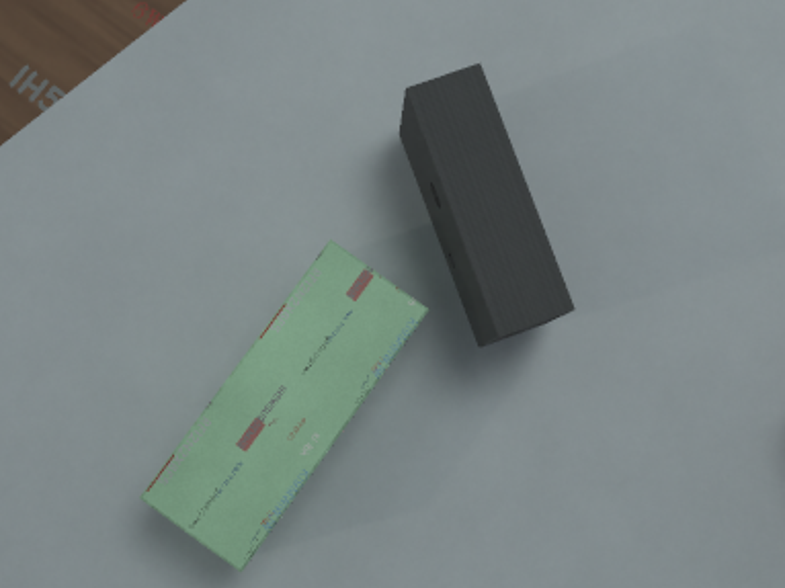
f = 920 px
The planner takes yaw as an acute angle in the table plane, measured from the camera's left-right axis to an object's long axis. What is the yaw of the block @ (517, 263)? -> approximately 70 degrees
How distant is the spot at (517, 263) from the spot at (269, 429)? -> approximately 87 mm
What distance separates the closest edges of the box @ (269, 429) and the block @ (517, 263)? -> approximately 15 mm
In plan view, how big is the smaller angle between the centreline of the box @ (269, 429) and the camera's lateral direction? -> approximately 54 degrees
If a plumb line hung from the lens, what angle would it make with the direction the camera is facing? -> approximately 8 degrees
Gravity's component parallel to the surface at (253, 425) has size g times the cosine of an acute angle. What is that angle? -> approximately 90 degrees
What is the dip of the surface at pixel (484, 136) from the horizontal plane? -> approximately 0 degrees
